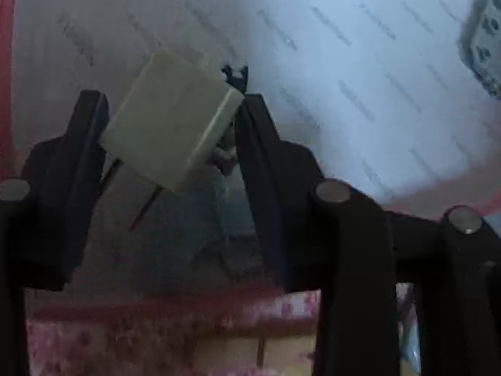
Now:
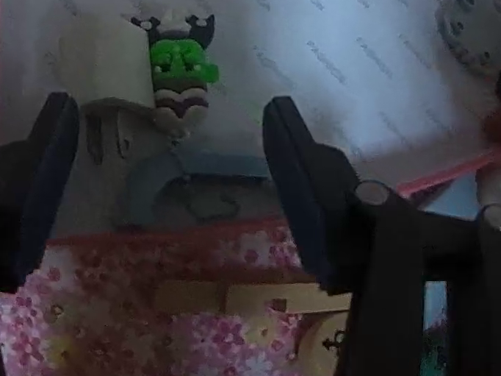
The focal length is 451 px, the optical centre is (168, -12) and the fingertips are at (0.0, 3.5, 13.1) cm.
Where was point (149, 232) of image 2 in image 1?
[183, 296]
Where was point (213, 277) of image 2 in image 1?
[248, 333]
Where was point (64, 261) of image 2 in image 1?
[94, 326]
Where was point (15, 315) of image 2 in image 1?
out of view
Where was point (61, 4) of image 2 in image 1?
[76, 52]
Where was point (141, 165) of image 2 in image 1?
[176, 231]
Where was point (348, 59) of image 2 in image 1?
[377, 95]
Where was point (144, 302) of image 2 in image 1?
[178, 362]
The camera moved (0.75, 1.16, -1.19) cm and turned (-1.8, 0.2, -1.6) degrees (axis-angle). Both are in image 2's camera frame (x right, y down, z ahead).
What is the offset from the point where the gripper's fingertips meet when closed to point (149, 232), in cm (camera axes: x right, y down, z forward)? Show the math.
Same point in image 1: (183, 296)
Lens distortion: too large to triangulate
Depth by eye ≈ 11.5 cm
Right of the camera ≈ -0.5 cm
Down from the camera ≈ 6.9 cm
Offset = (right, down, depth) - fingertips = (-0.5, 6.9, 11.5) - (0.0, 3.5, 13.1) = (-0.5, 3.4, -1.6) cm
Between the fingers? no
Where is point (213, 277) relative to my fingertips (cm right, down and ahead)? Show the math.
Same point in image 1: (248, 333)
Lens distortion: too large to triangulate
Depth by eye ≈ 13.0 cm
Right of the camera ≈ 1.5 cm
Down from the camera ≈ 9.8 cm
Offset = (right, down, depth) - fingertips = (1.5, 9.8, 13.0) - (0.0, 3.5, 13.1) = (1.5, 6.3, -0.1) cm
Between the fingers? no
